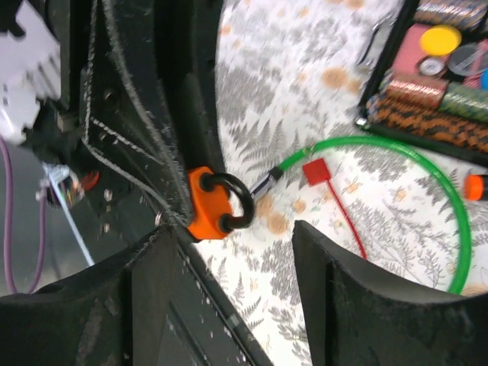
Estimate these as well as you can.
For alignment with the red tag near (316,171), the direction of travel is right.
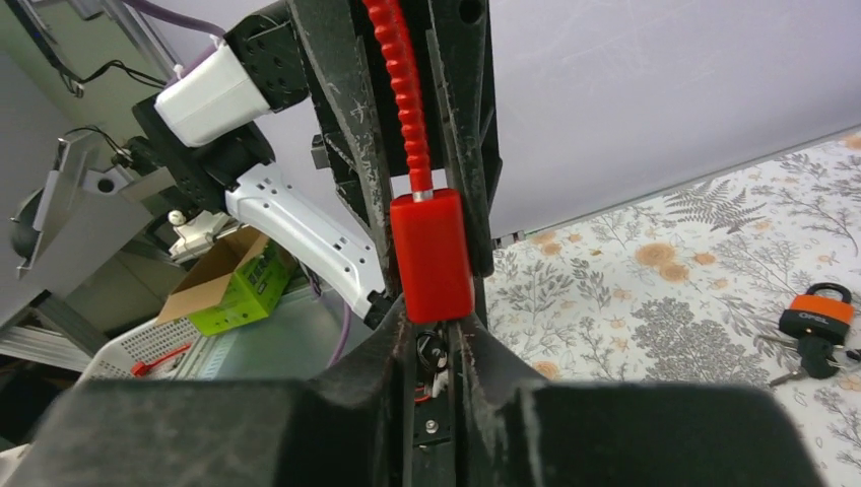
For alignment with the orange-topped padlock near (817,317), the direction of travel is right.
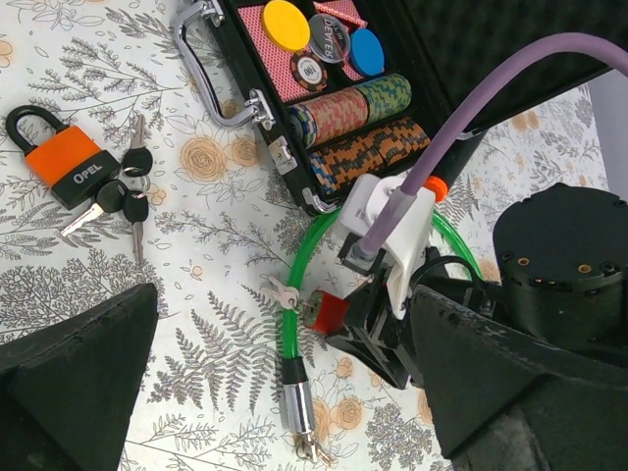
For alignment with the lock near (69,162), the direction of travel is left.
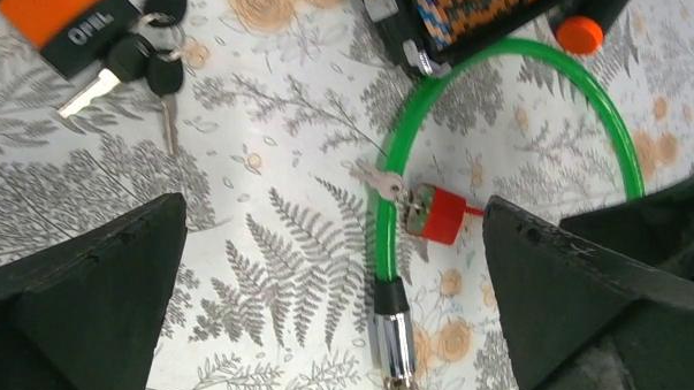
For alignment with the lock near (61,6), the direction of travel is left.
